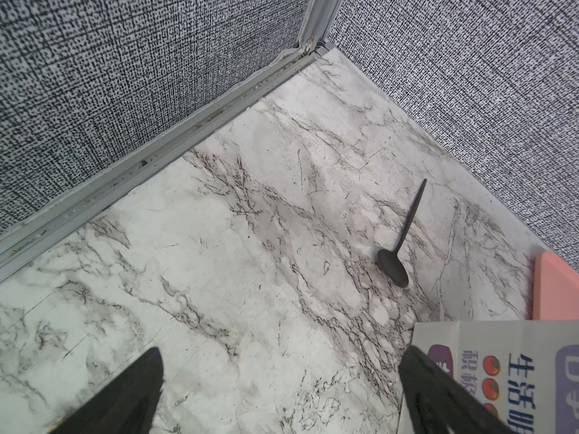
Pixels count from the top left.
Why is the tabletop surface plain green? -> It is not green; it is whitish with grey marbling.
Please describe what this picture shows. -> The picture shows a marble-patterned surface bordered by grey textured panels, with a dark spoon, a pale box bearing purple printed characters, part of a pink object, and two dark gripper fingers at the lower edge.
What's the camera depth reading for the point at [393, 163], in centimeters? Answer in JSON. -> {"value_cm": 39.3}
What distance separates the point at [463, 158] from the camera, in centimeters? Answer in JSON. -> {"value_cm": 48.4}
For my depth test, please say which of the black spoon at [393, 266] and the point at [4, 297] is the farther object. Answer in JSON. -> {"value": "black spoon at [393, 266]"}
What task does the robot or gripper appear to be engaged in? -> The gripper appears to be positioned over a tabletop, possibly in order to pick up an item.
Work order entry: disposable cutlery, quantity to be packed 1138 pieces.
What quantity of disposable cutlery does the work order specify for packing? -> 1138 pieces
